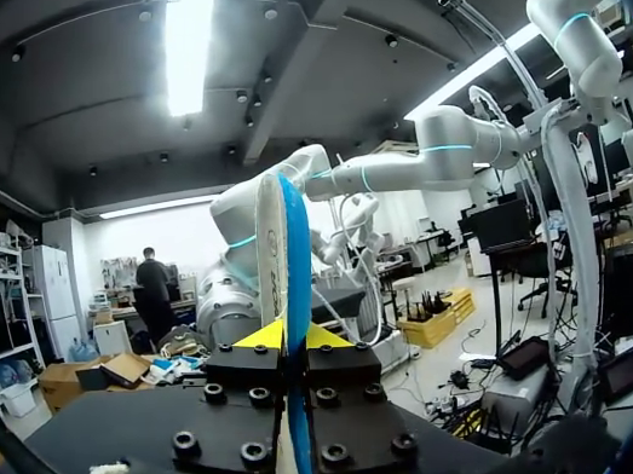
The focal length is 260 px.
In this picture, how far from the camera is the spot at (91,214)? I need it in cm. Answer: It's about 337.2cm away.
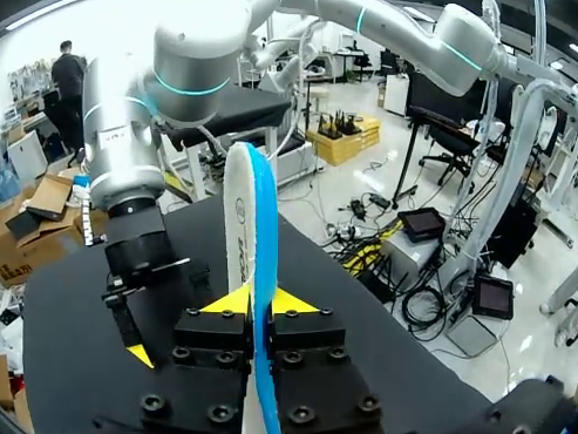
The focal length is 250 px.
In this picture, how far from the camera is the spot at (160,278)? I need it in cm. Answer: It's about 23.5cm away.
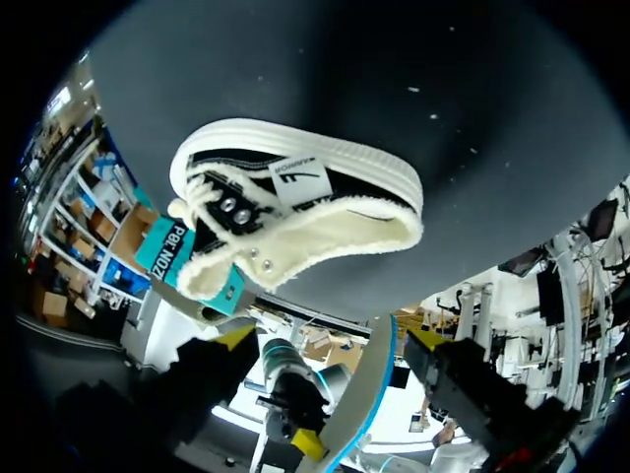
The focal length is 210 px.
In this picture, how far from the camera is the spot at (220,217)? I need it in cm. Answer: It's about 12.0cm away.
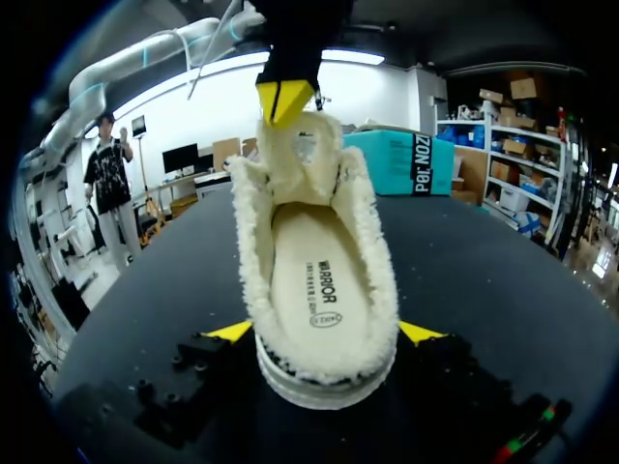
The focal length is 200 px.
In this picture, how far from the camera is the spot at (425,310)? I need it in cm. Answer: It's about 13.1cm away.
